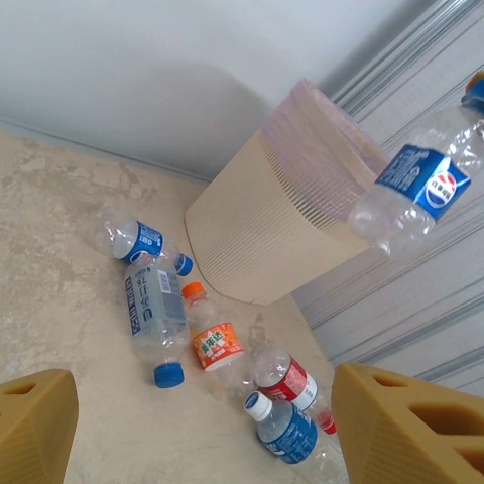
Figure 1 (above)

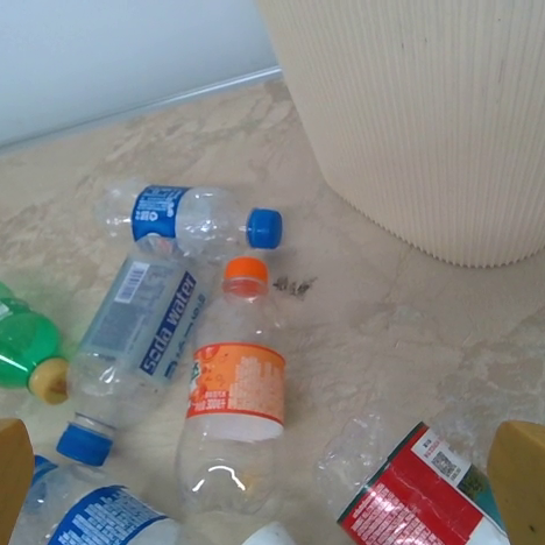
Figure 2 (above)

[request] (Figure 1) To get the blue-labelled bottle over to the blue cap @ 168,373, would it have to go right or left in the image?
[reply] left
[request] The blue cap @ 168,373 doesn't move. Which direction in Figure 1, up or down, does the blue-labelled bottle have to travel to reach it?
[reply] down
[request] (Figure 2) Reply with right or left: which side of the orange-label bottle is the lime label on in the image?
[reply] left
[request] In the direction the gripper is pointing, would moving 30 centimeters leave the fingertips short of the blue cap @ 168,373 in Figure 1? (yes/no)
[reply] no
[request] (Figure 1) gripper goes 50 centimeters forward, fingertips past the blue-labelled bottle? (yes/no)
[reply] yes
